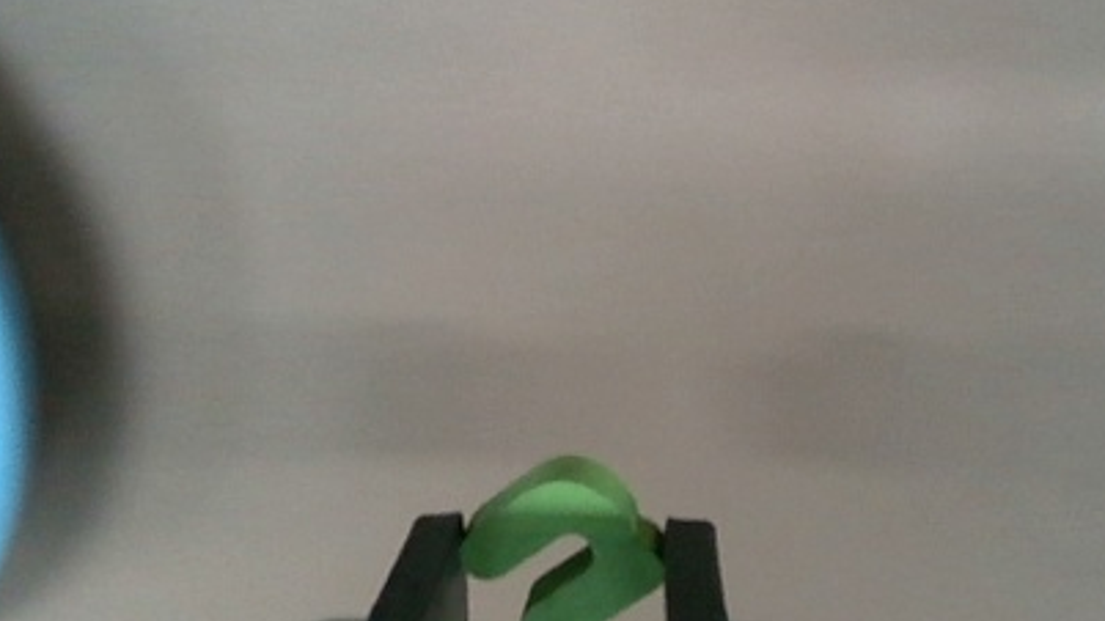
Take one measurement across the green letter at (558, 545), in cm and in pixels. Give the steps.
Actual size: about 2.4 cm
Edge pixels: (515, 481), (608, 620)
Size in pixels = sqrt((608 - 515)^2 + (620 - 481)^2) = 167 px
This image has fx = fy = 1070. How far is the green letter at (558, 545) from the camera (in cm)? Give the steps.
Distance = focal length * actual size / size in pixels = 1070 * 2.4 / 167 = 15.4 cm
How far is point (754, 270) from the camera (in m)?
0.23
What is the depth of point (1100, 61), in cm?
20.5
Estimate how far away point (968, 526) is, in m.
0.24
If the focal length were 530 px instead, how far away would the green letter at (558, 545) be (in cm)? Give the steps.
Distance = focal length * actual size / size in pixels = 530 * 2.4 / 167 = 7.6 cm
